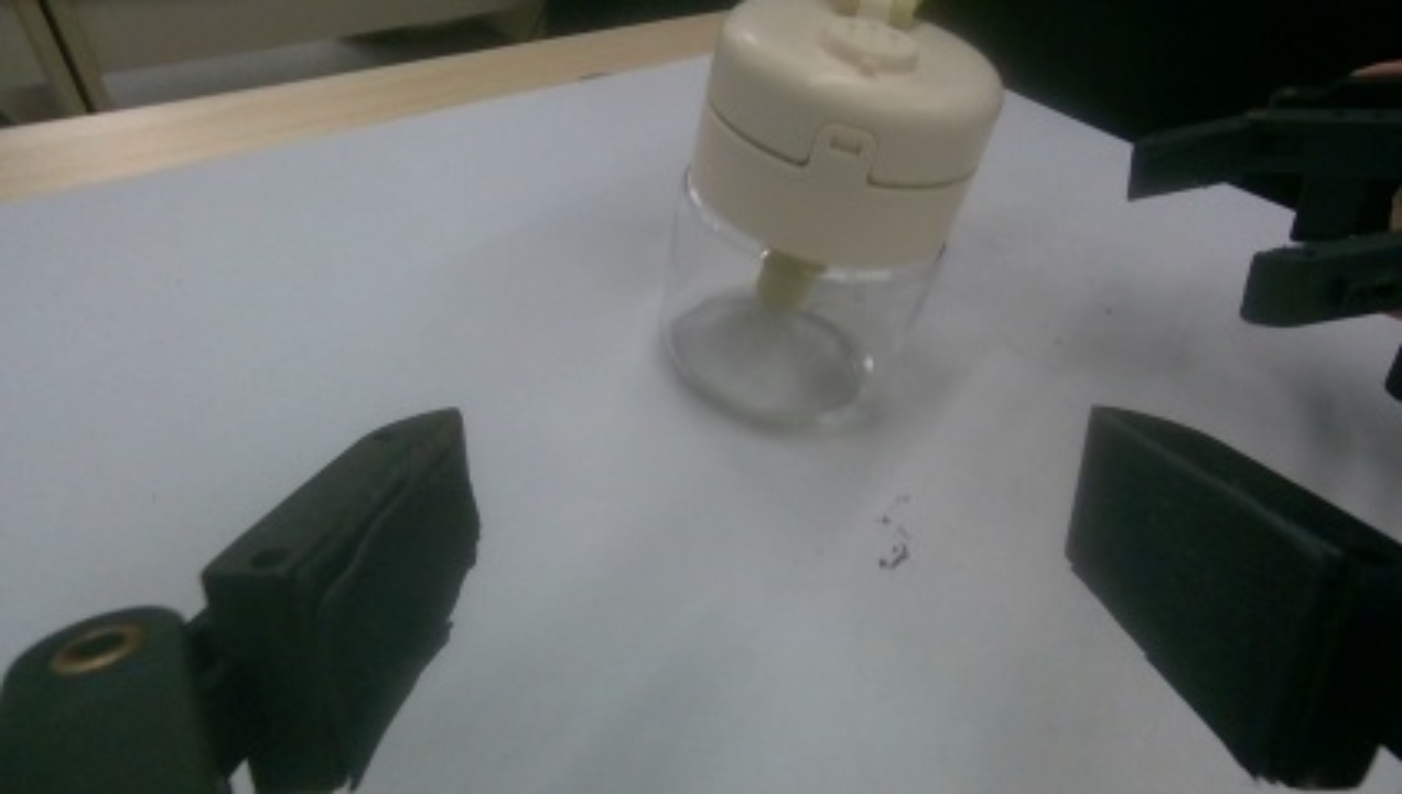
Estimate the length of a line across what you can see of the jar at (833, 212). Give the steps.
Actual size ≈ 7.5 cm
Edges: (687, 176), (947, 241)
Size in pixels = √((947 − 687)² + (241 − 176)²) = 268 px
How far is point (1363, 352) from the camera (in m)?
0.349
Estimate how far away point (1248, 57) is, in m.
0.569
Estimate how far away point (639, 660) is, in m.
0.180
